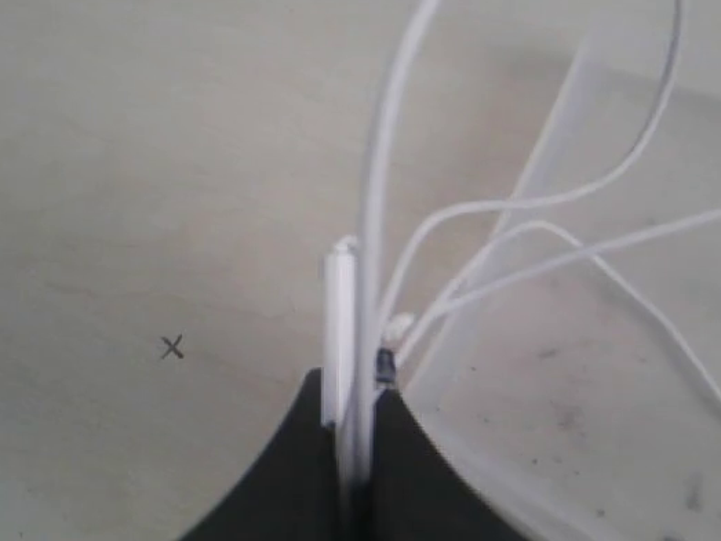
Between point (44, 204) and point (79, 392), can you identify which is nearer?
point (79, 392)

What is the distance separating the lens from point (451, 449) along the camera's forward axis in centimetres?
16.2

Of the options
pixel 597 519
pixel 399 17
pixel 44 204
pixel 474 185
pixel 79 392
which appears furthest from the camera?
pixel 44 204

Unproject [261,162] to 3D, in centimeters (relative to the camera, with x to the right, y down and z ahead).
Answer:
(-3.1, -3.4, 20.9)

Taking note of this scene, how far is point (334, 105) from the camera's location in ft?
0.662

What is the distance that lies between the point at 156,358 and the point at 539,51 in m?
0.142

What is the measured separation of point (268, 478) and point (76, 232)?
18.4 centimetres

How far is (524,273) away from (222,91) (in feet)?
0.400

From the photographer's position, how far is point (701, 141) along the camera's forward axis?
5.99 inches

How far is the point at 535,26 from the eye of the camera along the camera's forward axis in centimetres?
17.7

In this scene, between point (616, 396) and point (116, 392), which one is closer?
point (616, 396)

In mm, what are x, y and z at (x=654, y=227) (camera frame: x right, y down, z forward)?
(65, -10, 152)

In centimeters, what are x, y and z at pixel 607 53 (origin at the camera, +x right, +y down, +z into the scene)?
(6.1, -5.3, 16.7)

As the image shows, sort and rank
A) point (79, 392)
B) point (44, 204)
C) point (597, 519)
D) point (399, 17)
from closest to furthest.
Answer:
point (597, 519) < point (399, 17) < point (79, 392) < point (44, 204)

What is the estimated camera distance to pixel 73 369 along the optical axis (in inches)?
8.82

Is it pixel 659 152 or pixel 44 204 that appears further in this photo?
pixel 44 204

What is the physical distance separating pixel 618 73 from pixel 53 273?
0.193m

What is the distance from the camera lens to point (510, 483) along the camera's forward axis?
0.505 feet

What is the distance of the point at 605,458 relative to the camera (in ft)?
0.481

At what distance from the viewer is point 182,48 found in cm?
23.8

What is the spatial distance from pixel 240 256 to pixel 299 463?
0.125 m

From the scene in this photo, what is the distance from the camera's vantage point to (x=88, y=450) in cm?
21.3

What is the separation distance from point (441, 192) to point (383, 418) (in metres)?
0.093
